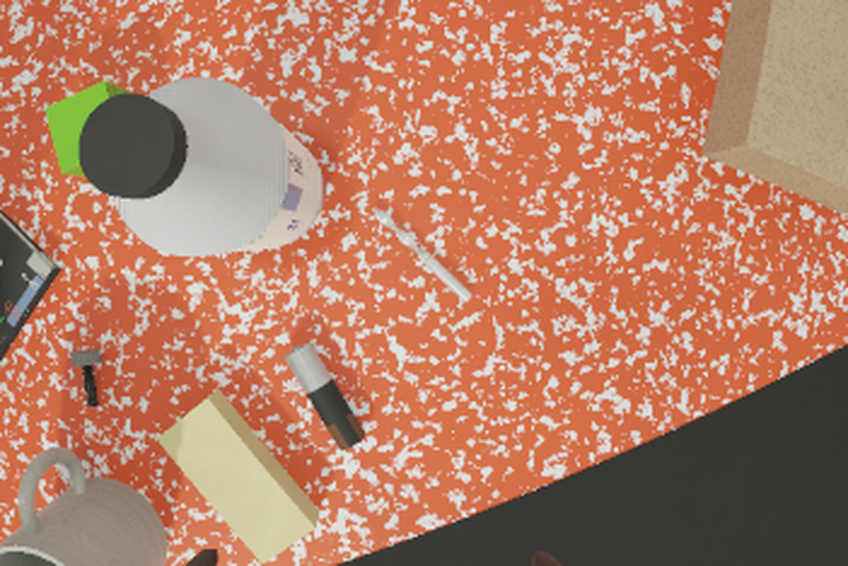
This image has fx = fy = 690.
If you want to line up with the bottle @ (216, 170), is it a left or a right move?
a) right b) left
b) left
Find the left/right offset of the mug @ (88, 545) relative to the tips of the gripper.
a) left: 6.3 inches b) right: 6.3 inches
a) left: 6.3 inches
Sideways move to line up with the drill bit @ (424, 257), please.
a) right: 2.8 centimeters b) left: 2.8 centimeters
a) right: 2.8 centimeters
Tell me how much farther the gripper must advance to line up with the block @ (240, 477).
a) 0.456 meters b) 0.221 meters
b) 0.221 meters
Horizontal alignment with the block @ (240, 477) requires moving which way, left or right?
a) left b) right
a) left
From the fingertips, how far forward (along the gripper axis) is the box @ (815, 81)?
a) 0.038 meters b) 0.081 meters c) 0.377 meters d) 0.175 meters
d) 0.175 meters
